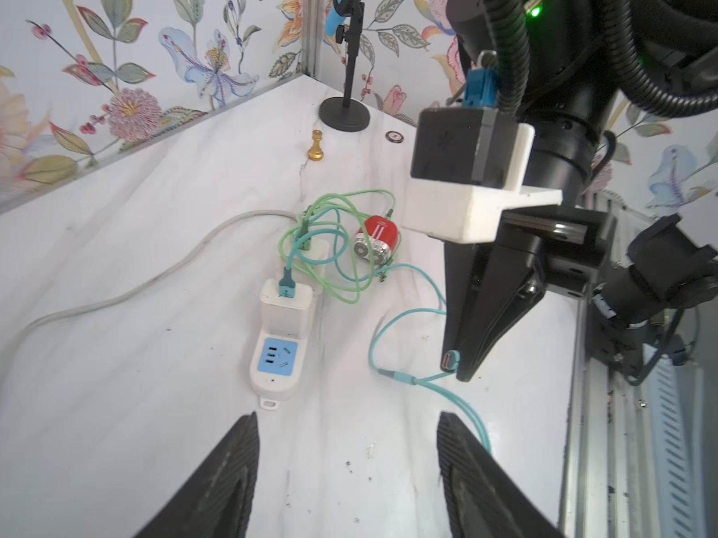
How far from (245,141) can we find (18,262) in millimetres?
346

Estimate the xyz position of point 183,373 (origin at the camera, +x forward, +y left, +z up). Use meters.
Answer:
(0.303, 0.177, -0.098)

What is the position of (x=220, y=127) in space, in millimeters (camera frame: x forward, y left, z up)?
(551, 258, 246)

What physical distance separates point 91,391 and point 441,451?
13.12 inches

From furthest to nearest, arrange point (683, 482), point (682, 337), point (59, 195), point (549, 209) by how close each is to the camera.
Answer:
point (682, 337) > point (59, 195) > point (683, 482) > point (549, 209)

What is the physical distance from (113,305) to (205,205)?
0.563 ft

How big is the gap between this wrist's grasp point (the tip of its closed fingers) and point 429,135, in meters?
0.100

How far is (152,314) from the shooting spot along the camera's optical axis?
32.9 cm

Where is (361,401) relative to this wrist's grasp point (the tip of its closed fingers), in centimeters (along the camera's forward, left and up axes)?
(22.4, -0.5, -8.1)

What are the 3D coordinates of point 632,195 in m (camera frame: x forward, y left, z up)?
(0.637, -0.565, 0.143)

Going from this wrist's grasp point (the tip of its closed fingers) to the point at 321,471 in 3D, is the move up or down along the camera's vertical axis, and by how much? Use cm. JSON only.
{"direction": "down", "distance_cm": 12.5}

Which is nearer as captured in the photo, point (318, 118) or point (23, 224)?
point (23, 224)

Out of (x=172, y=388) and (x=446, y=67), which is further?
(x=446, y=67)

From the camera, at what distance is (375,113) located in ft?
2.267

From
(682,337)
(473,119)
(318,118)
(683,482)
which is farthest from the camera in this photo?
(318,118)

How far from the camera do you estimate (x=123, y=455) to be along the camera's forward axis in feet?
0.841

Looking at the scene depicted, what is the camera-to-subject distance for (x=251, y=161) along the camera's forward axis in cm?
51.2

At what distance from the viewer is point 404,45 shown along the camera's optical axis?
670mm

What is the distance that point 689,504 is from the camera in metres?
0.322

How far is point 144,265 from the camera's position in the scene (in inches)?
14.23

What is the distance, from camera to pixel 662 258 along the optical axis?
358 mm

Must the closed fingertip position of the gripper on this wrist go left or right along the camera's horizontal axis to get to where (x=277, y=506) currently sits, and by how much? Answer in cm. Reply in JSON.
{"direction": "left", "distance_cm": 6.7}

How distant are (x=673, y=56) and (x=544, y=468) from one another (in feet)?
1.100

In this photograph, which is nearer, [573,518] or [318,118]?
[573,518]

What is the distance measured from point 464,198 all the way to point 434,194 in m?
0.012

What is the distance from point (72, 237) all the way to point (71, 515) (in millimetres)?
287

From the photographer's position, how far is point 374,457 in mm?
293
